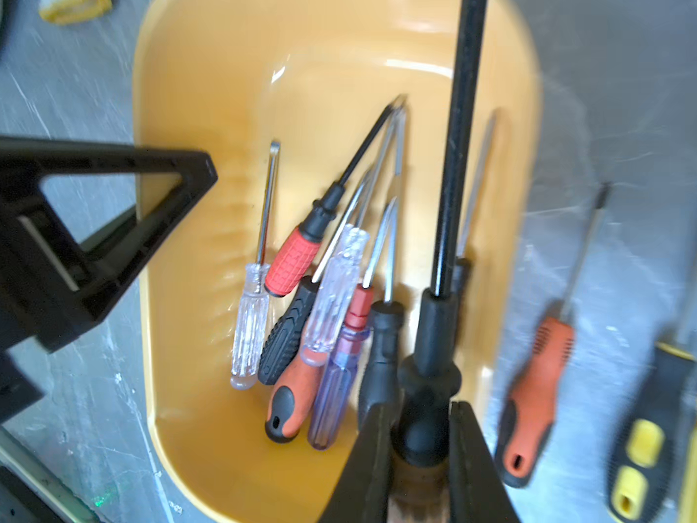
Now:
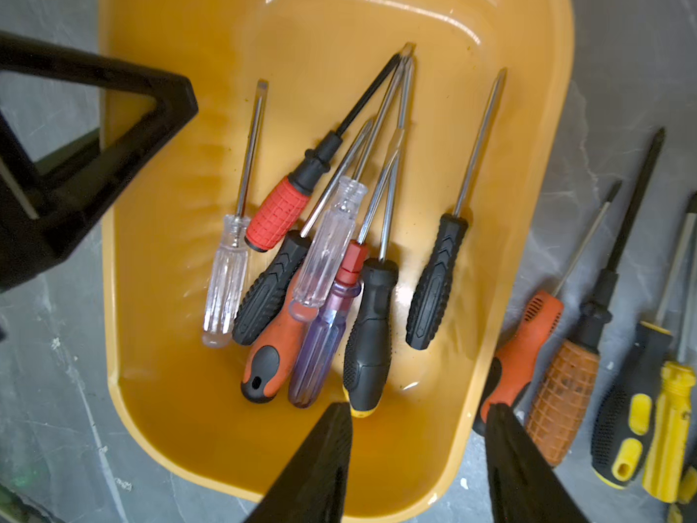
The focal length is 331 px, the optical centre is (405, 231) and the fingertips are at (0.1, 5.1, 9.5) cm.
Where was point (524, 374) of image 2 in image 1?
[543, 413]
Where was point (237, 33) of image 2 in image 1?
[252, 103]
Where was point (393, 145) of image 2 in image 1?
[391, 190]
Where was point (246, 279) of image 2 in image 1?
[268, 323]
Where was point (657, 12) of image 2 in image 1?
[657, 0]
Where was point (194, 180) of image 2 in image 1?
[222, 236]
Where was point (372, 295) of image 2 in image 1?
[379, 339]
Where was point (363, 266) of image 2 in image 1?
[370, 309]
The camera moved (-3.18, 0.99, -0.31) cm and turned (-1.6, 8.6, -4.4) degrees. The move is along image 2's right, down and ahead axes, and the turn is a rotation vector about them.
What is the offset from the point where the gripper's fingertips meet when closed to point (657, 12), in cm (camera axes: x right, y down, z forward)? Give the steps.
In image 1: (657, 0)
Lens distortion: small
Without the rotation = (657, 0) rotated by (1.6, -8.6, 4.4) degrees = (605, 26)
Parallax in x = 605 - 657 = -52 px
Pixels from centre = 605 - 405 = 200 px
Depth = (focal length * move right - pixels from centre * move ahead) / parallax = (331 * (-3.18) - 200 * (-0.31)) / (-52) = (-1052.58 - (-62)) / (-52) = -990.58 / (-52) = 19.0 cm
Right of the camera: about 14.5 cm
Down from the camera: about -11.8 cm
Offset = (right, down, depth) - fingertips = (14.5, -11.8, 19.0) - (0.1, 5.1, 9.5) = (14.4, -16.9, 9.5) cm
If I closed now, would that point be between the fingertips? no
